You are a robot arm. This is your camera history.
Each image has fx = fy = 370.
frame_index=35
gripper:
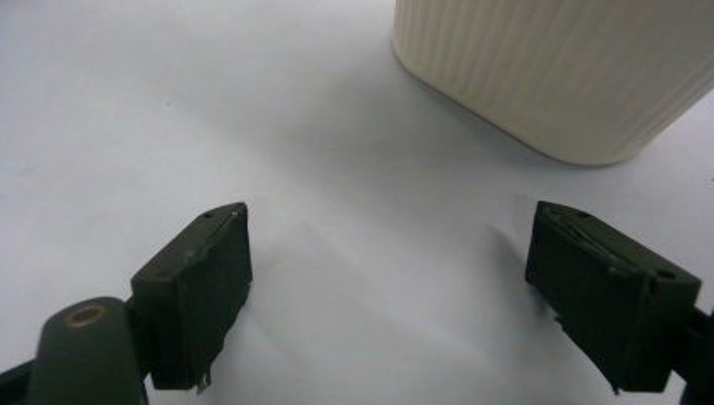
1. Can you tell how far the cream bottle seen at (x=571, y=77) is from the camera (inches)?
3.7 in
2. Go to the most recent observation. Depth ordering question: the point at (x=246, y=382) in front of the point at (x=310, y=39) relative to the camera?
yes
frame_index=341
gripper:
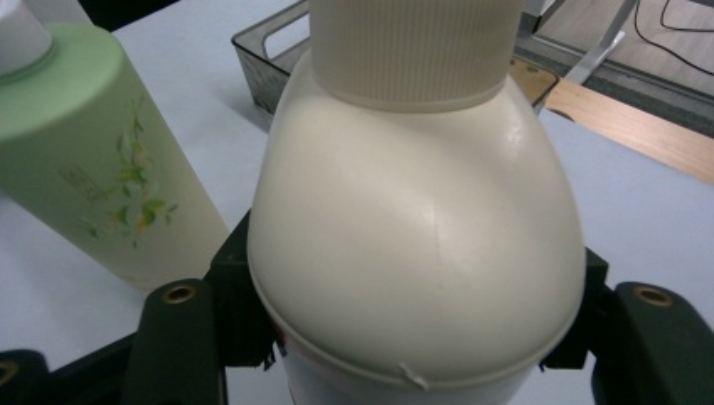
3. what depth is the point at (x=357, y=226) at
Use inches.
2.4 in
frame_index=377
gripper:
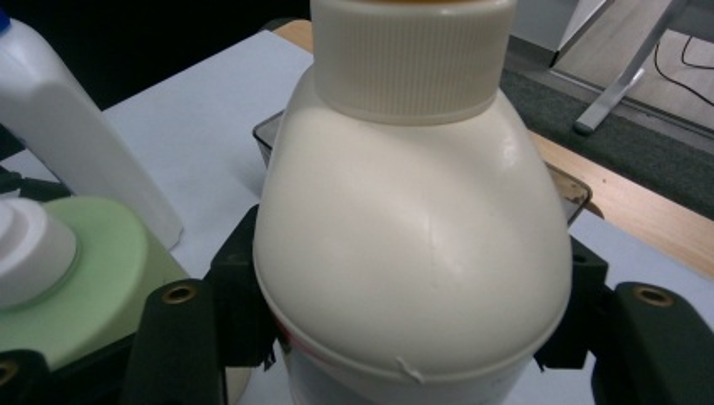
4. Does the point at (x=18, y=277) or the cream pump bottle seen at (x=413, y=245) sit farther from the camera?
the point at (x=18, y=277)
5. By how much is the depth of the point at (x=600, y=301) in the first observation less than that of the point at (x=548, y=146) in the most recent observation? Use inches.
15.3 in
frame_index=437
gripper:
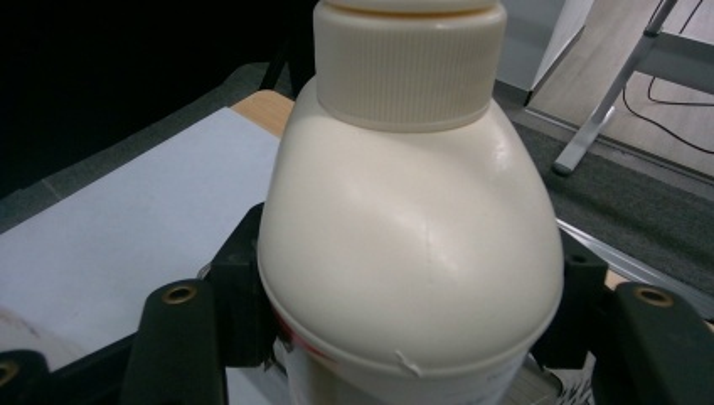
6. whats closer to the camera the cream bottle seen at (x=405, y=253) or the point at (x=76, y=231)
the cream bottle seen at (x=405, y=253)
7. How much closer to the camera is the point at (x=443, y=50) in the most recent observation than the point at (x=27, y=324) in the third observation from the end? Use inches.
8.4 in
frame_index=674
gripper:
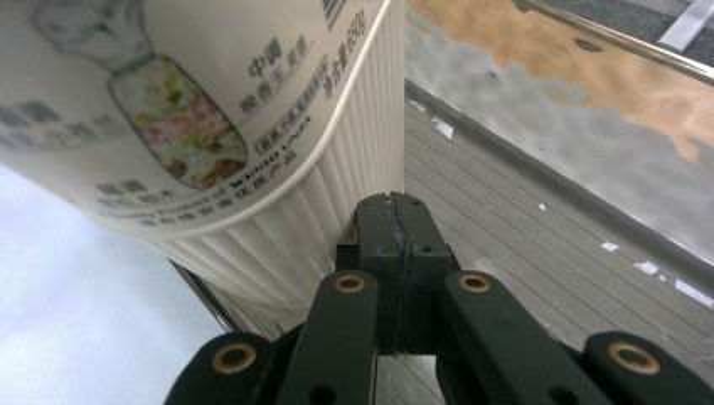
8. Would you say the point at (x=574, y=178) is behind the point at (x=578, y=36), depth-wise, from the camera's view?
yes
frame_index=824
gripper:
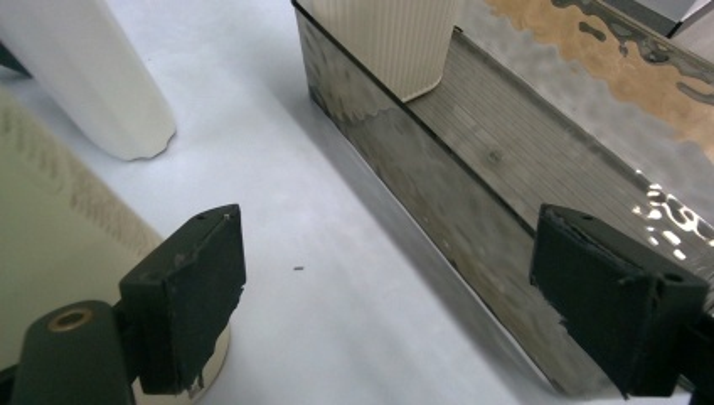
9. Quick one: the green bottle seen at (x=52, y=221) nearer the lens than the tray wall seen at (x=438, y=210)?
yes
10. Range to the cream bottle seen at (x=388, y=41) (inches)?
8.4 in
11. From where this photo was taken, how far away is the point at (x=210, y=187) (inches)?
9.5 in
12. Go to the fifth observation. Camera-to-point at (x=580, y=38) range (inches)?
5.2 in
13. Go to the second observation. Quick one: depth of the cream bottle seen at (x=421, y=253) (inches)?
2.3 in
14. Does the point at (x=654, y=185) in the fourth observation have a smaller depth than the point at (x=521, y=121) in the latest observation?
no
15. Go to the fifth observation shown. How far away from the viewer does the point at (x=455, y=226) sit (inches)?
7.0 in
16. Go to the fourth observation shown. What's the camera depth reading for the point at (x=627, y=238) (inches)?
45.1 in
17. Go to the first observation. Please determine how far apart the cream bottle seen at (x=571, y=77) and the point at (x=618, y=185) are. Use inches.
1.7 in
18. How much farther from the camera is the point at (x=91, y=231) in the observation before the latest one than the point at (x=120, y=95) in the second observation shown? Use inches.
1.8 in
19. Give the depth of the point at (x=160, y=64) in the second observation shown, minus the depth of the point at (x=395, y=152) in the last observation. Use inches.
10.0 in
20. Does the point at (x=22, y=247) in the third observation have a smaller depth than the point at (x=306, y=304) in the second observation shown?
no
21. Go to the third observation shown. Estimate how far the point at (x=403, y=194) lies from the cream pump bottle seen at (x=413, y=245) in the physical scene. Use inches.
0.3 in
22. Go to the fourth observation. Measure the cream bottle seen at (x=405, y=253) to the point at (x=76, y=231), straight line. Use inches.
18.2 in
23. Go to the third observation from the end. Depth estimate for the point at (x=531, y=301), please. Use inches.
2.4 in
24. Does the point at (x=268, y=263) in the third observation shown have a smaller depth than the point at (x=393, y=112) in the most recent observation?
yes
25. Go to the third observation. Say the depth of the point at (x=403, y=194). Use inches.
2.4 in
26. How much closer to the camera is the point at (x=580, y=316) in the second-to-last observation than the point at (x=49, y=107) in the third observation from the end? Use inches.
40.3 in
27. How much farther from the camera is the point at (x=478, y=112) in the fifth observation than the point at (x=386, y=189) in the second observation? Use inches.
5.4 in
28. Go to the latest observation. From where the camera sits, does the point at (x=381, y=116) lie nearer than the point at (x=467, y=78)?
yes
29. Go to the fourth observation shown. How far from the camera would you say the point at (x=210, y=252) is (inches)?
14.9 in
